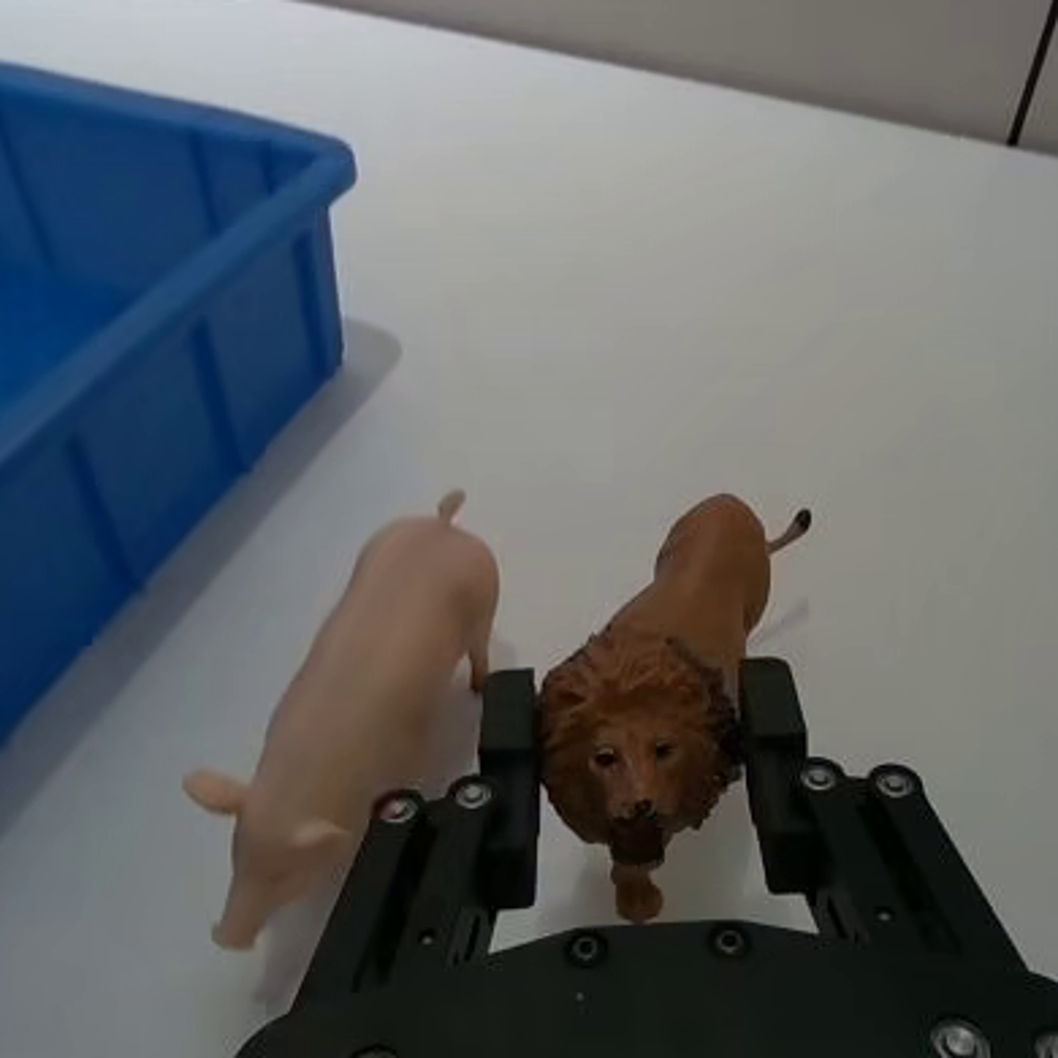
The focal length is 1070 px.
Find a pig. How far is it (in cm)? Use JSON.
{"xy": [351, 720], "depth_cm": 19.5}
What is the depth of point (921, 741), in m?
0.250
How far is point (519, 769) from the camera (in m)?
0.156
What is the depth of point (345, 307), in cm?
36.6
